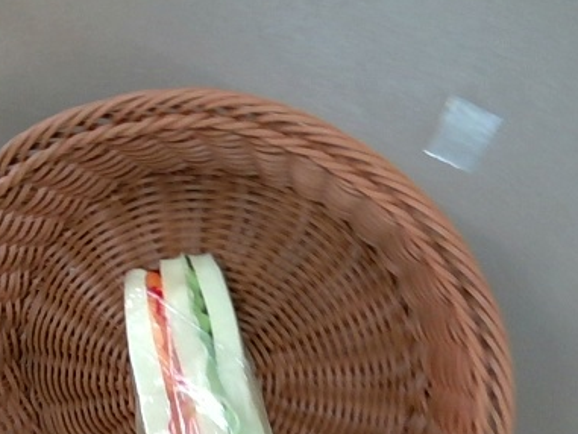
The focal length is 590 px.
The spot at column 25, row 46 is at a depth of 12.1 inches.
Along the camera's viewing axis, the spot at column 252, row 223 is 11.9 inches out.
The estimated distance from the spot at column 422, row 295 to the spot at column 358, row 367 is 2.2 inches.
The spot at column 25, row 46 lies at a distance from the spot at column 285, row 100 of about 5.5 inches.
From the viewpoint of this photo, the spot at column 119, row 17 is 11.9 inches away.
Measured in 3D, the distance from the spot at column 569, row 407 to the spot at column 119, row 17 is 12.2 inches.
